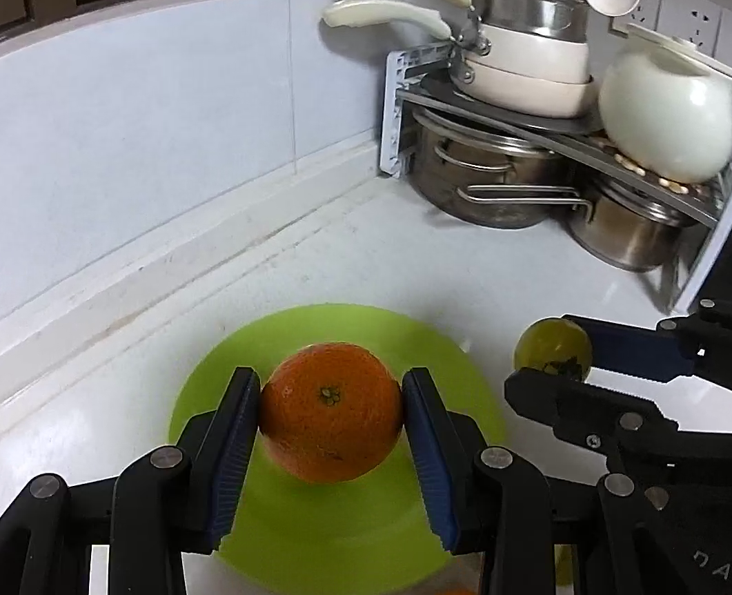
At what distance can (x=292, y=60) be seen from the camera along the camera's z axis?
1.169 ft

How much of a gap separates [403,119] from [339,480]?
0.453 meters

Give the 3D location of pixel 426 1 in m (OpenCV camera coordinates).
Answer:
(0.081, -0.352, 0.416)

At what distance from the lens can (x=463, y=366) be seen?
0.303 metres

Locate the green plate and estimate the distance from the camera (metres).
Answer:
(335, 547), 0.214 metres

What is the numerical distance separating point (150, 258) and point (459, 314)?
276 mm

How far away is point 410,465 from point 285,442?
0.585 ft

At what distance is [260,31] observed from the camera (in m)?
0.311

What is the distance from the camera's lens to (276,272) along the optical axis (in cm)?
39.6

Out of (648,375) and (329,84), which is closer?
(648,375)

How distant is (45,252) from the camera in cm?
25.6

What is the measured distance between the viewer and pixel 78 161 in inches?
9.71

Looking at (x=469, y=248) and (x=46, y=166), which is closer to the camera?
(x=46, y=166)

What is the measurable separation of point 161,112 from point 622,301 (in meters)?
0.473

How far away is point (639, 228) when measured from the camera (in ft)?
1.275

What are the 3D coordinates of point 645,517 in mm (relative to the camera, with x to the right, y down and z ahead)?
(53, 42, 59)

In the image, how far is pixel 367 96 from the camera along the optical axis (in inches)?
18.45

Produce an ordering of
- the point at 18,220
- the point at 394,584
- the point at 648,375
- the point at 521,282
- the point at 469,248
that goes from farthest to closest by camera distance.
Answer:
the point at 469,248 → the point at 521,282 → the point at 18,220 → the point at 394,584 → the point at 648,375
